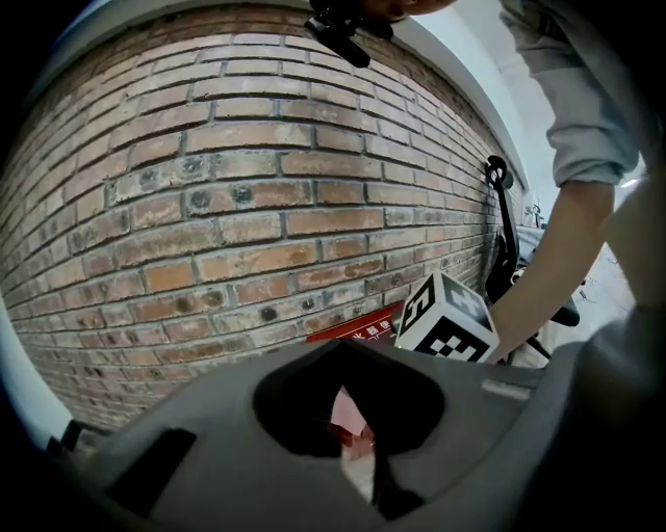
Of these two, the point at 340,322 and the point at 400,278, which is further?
the point at 400,278

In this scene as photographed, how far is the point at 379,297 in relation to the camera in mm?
437

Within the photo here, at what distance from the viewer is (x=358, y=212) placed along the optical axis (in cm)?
34.3

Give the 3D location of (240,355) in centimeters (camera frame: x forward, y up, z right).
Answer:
(30.2, -21.3, -21.9)

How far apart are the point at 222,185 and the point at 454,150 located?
2.554ft

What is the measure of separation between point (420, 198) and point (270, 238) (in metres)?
0.433

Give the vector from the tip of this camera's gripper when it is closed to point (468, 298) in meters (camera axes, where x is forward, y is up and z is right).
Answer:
(0.005, 0.023, 0.112)

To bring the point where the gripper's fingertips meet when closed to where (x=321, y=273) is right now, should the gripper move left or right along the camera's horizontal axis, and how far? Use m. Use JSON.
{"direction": "left", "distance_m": 0.039}

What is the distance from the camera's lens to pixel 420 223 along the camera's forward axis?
0.442 metres

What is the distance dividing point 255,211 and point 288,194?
0.069 m

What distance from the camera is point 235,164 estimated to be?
220 millimetres

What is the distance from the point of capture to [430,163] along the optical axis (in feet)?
1.342

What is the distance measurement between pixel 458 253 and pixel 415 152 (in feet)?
1.564

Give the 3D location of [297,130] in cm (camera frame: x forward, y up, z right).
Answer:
(24.5, 26.1, -7.4)

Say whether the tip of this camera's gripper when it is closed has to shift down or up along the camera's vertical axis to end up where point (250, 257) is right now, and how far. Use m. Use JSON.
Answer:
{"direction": "up", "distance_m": 0.067}

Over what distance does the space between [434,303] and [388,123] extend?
46.0cm

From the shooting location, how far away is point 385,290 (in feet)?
1.447

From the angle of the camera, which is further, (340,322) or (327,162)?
(340,322)

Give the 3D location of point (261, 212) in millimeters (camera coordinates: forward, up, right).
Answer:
(261, 95, -133)

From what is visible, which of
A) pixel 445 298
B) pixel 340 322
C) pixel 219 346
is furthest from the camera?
pixel 340 322

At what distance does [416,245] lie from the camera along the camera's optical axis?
0.456m

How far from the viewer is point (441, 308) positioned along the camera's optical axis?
0.307 feet

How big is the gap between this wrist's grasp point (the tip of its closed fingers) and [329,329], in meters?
0.266

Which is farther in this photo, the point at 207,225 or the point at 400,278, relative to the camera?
the point at 400,278

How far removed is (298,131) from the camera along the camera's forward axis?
0.246m

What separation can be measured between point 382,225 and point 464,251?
0.560 metres

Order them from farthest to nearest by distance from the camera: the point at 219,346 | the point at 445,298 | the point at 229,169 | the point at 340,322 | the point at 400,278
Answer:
the point at 400,278, the point at 340,322, the point at 219,346, the point at 229,169, the point at 445,298
